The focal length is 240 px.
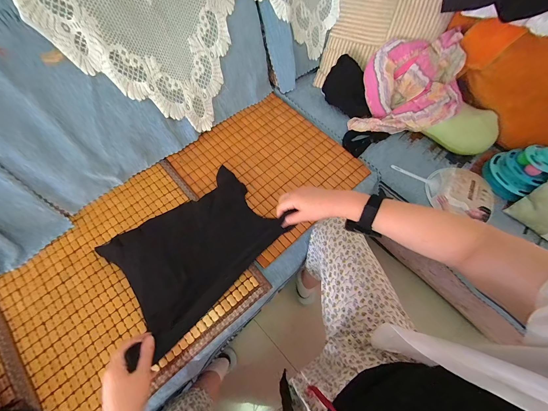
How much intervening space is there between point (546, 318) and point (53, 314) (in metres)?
0.849

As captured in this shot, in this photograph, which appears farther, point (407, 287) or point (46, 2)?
point (407, 287)

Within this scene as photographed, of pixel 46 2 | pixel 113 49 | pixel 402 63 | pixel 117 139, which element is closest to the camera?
pixel 46 2

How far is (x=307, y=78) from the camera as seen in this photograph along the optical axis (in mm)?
1008

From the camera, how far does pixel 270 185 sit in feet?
2.531

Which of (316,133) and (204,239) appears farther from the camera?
(316,133)

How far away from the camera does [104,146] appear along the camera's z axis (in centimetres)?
63.2

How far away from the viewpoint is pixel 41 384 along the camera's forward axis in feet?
1.649

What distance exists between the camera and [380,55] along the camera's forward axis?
834mm

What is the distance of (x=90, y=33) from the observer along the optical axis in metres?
0.519

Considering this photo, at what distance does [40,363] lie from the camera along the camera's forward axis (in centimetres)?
52.0

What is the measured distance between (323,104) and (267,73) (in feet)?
0.809

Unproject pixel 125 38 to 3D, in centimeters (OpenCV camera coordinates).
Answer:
(-35.2, -39.3, 56.9)

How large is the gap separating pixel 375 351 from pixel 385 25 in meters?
1.005

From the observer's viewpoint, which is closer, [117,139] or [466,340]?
[117,139]

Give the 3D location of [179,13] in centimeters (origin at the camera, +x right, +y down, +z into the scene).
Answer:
(-24.5, -49.7, 62.5)

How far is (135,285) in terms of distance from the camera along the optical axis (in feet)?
1.869

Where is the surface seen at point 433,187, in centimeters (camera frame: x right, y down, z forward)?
(53.4, -5.8, 81.5)

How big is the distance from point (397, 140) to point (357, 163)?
0.212 metres

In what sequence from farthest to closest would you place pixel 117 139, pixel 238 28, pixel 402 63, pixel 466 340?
1. pixel 466 340
2. pixel 402 63
3. pixel 238 28
4. pixel 117 139

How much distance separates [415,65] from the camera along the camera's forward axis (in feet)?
2.752

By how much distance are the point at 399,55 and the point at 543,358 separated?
0.916m

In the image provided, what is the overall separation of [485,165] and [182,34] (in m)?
1.059
